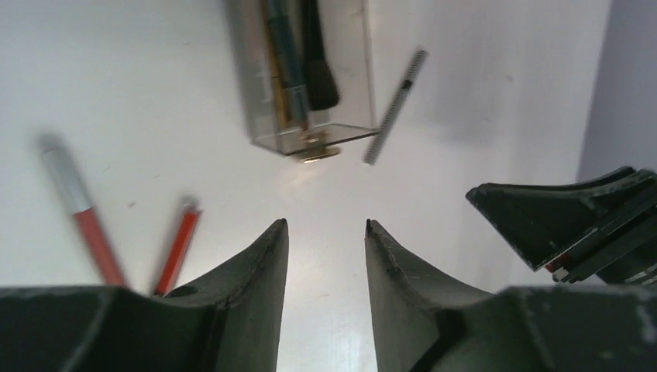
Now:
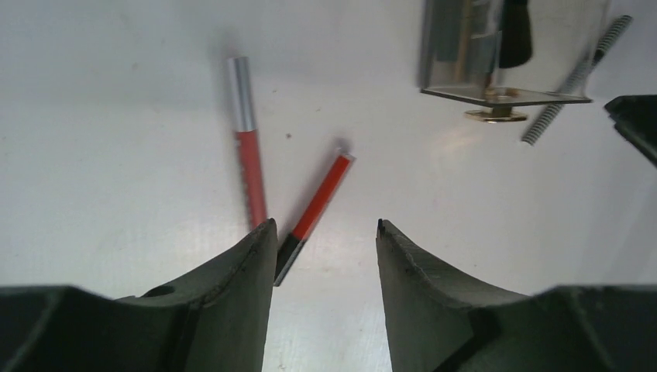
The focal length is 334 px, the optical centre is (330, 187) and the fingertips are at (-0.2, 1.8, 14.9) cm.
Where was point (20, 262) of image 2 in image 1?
out of view
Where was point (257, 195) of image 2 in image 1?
[108, 263]
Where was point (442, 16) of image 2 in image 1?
[252, 79]
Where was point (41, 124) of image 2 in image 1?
out of view
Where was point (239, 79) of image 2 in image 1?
[62, 168]
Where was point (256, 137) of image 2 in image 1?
[94, 213]
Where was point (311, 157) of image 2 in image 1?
[159, 218]
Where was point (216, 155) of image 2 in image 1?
[57, 237]
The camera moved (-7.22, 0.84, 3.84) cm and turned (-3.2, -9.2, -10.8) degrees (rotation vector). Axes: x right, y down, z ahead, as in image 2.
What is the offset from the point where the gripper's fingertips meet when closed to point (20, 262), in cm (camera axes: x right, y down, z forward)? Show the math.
Match in image 1: out of view, so can't triangulate
Estimated depth: about 18.0 cm
Right of the camera: about -16.9 cm
Down from the camera: about 4.1 cm
From the fingertips = (right, down, depth) - fingertips = (-16.9, 4.1, 18.0) - (-0.2, 1.8, 14.9) = (-16.7, 2.3, 3.1) cm
If I closed now, would that point be between the fingertips? no
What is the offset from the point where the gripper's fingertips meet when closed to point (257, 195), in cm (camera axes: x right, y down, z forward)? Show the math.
Match in image 1: (108, 263)
Lens distortion: small
With the camera's turn undone = (108, 263) rotated by (3.2, 9.2, 10.8) degrees = (172, 204)
Parallax in x = 172 - 257 = -85 px
Pixels from centre = 172 - 330 = -158 px
Depth = (focal length * move right - pixels from centre * move ahead) / parallax = (334 * (-7.22) - (-158) * 3.84) / (-85) = (-2411.48 - (-606.72)) / (-85) = -1804.76 / (-85) = 21.2 cm
Right of the camera = (x - centre x) * depth / focal length = (257 - 330) * 21.2 / 334 = -4.6 cm
Down from the camera = (y - centre y) * depth / focal length = (195 - 187) * 21.2 / 334 = 0.5 cm
From the fingertips = (right, down, depth) - fingertips = (-4.6, 0.5, 21.2) - (-0.2, 1.8, 14.9) = (-4.4, -1.3, 6.3) cm
If I closed now, would that point be between the fingertips? no
